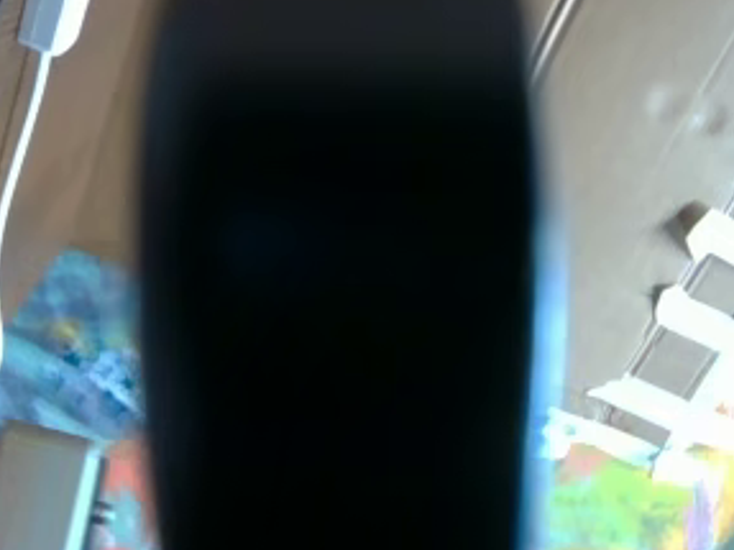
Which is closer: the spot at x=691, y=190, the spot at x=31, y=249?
The nearer one is the spot at x=31, y=249.
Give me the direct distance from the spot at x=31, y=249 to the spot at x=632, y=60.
They're about 27.5 inches apart.
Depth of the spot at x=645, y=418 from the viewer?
47.9 inches from the camera.
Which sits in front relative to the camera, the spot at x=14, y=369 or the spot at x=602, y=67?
Pretty sure it's the spot at x=602, y=67.
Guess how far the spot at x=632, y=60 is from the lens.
Its depth is about 38.1 inches.
